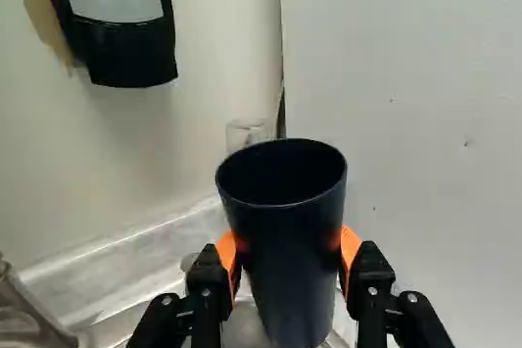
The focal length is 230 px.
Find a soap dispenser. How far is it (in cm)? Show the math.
Location: (116, 15)
Edges: (58, 22), (171, 3)
Apparent span = sqrt((171 - 58)^2 + (22 - 3)^2) = 115 px
Real span: about 10.7 cm
Distance from the camera = focal length * real span / apparent span = 230 * 10.7 / 115 = 21.4 cm
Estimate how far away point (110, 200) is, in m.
0.36
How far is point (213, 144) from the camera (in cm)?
42.6
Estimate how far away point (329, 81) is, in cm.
31.8
